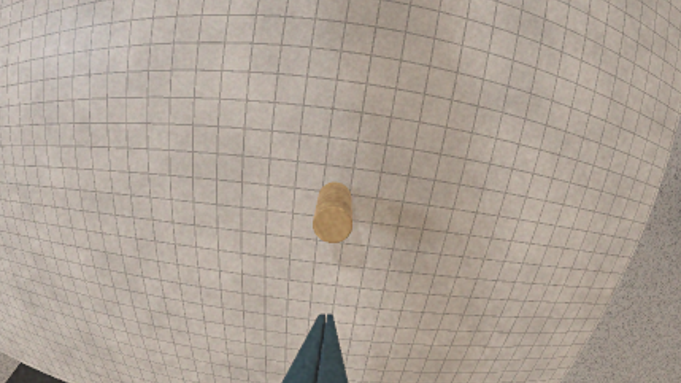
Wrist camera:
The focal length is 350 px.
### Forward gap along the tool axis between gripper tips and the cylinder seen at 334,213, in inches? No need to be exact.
~3 in

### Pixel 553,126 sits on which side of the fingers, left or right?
right

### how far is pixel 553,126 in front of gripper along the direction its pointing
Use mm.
~138 mm

